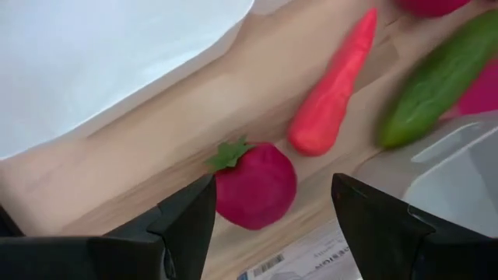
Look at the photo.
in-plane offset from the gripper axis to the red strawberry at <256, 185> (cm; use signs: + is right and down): [-1, 3]
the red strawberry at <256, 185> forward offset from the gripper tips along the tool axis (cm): 6
